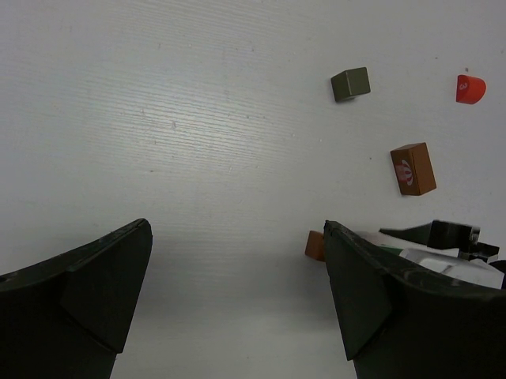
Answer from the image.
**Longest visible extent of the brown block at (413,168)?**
6.1 centimetres

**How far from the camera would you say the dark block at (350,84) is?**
33.9 centimetres

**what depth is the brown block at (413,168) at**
37.0 centimetres

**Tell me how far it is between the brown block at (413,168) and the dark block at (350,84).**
12.8 centimetres

